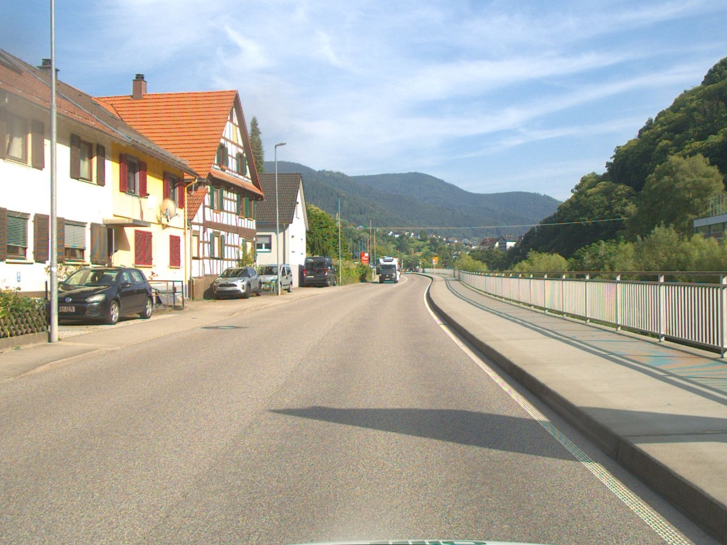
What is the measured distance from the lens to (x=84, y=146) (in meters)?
24.4

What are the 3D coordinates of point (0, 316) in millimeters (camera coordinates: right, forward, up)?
(-6270, 12922, -730)

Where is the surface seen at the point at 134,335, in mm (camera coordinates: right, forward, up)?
(-5312, 17206, -1390)

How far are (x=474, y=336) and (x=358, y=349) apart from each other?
2765 millimetres

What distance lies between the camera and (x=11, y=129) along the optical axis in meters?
20.3

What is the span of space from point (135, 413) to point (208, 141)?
1325 inches

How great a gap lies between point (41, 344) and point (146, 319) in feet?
24.9

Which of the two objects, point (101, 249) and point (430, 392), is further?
point (101, 249)

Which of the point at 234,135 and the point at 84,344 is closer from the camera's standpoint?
the point at 84,344

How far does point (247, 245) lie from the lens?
4337cm

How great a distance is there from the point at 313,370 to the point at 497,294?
23757 millimetres

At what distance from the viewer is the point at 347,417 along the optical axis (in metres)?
7.86

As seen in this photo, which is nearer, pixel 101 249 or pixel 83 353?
pixel 83 353

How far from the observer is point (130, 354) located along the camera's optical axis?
44.9ft

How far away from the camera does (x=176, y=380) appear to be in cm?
1051

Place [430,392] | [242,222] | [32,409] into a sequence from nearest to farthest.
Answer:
1. [32,409]
2. [430,392]
3. [242,222]

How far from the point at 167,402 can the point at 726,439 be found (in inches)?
237

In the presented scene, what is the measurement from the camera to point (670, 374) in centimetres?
909

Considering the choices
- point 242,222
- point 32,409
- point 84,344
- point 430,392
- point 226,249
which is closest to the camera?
point 32,409

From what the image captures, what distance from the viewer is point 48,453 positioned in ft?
20.7

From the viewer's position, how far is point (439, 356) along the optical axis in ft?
44.1

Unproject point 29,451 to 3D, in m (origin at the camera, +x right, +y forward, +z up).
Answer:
(-2.84, 6.36, -1.45)

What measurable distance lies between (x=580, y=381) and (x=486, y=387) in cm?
142
